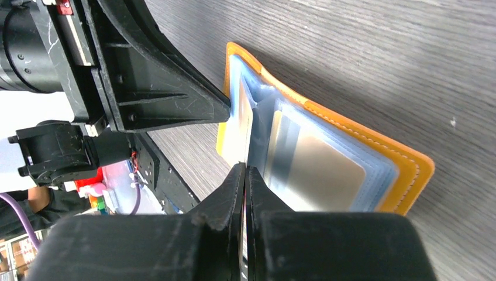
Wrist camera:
Which side would I find the card holder at (367, 174) on relative to my fingers, left or right?

right

